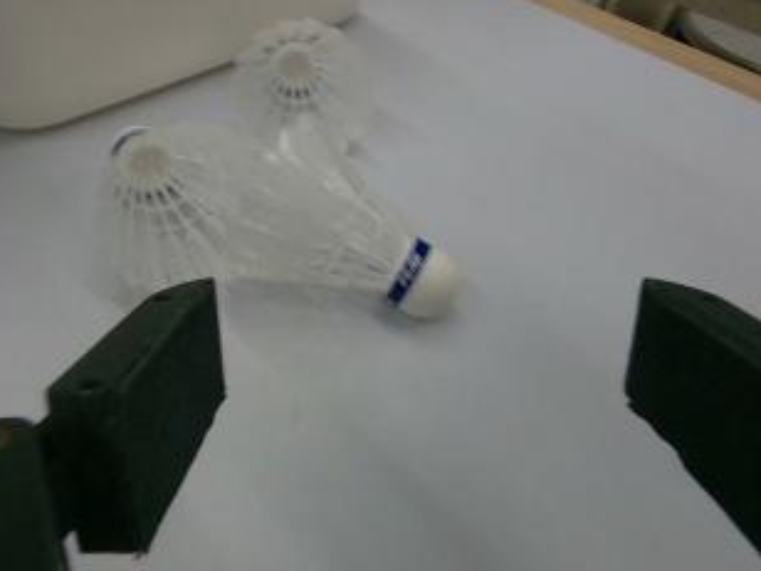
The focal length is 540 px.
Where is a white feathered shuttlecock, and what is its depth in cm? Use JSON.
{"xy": [287, 226], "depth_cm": 19.4}
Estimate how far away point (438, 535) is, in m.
0.150
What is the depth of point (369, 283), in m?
0.193
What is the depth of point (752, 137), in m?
0.307
